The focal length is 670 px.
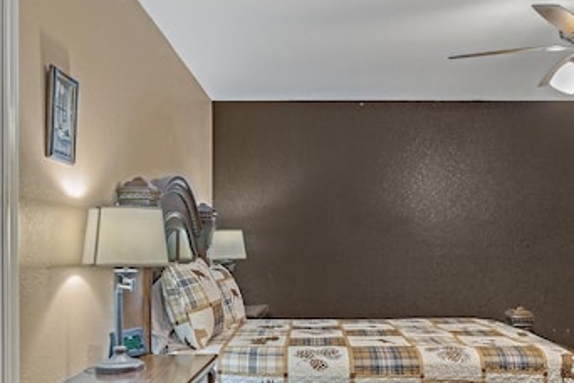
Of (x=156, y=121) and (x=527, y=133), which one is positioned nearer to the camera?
(x=156, y=121)

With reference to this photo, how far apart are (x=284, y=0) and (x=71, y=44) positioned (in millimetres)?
1326

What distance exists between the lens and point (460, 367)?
299cm

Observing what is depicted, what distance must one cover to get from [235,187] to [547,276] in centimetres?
279

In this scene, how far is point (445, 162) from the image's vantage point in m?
5.75

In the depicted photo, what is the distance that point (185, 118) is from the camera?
4.78 metres

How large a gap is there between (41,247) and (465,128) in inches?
169

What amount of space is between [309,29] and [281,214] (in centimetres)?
206

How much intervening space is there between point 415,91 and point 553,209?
1575 millimetres

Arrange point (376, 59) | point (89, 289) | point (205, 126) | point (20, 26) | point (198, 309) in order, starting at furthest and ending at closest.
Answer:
1. point (205, 126)
2. point (376, 59)
3. point (198, 309)
4. point (89, 289)
5. point (20, 26)

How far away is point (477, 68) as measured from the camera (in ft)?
15.8

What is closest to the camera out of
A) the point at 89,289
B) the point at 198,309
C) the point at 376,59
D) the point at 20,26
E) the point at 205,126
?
the point at 20,26

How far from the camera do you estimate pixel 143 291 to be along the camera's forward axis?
9.39 feet

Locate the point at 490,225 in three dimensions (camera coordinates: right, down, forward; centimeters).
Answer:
(175, 30, 569)

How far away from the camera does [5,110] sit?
205cm

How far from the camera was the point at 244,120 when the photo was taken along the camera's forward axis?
5.89 metres

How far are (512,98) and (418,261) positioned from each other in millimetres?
1593

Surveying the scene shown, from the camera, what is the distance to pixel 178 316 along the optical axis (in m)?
3.23

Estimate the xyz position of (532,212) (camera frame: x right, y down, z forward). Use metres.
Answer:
(2.11, 0.18, 5.69)

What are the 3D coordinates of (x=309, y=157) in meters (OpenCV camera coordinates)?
(0.20, -0.29, 5.81)

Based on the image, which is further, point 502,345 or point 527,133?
point 527,133

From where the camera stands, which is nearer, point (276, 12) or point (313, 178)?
point (276, 12)

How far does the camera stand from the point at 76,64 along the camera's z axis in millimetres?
2699
